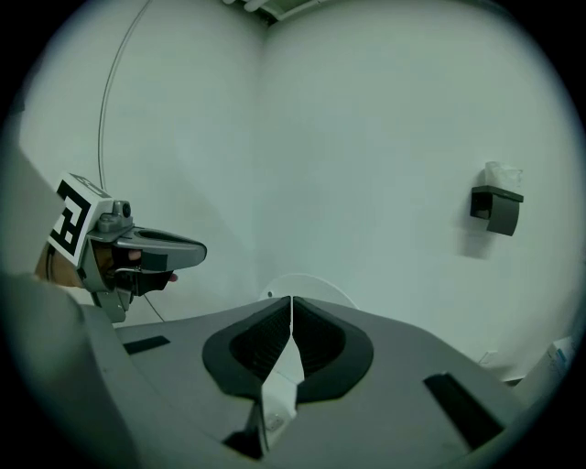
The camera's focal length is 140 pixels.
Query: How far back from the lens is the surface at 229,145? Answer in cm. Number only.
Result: 62.8
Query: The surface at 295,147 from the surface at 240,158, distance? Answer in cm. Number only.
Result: 32.2
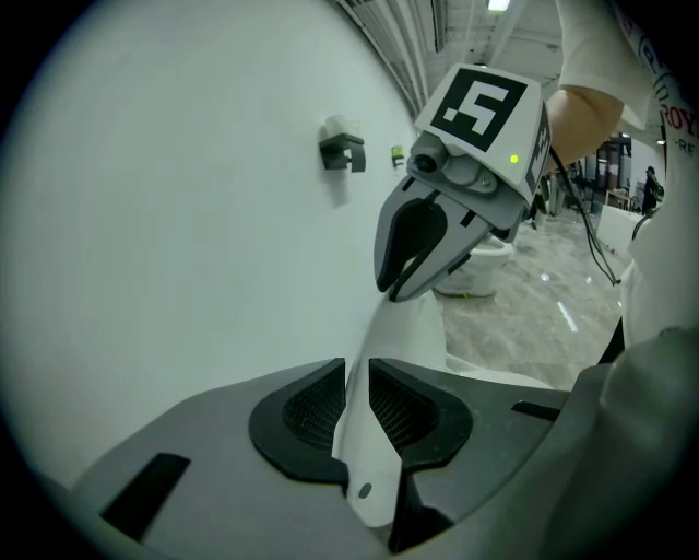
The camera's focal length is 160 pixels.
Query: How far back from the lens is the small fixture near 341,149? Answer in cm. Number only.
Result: 48.4
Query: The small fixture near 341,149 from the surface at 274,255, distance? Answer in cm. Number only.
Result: 43.1
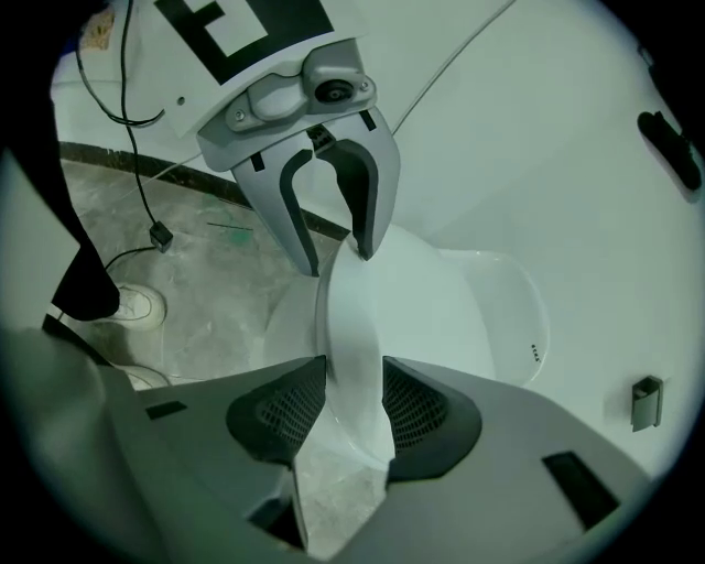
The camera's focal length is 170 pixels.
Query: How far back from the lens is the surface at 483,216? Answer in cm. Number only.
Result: 69.0
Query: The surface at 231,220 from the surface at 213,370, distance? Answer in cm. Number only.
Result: 47.3
